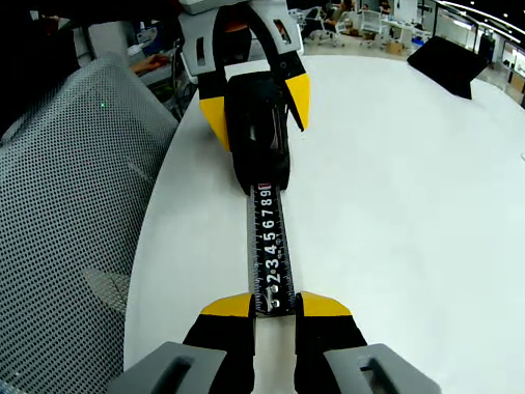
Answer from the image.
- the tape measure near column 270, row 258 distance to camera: 13.0 cm.
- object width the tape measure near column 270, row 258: 2.4 cm.
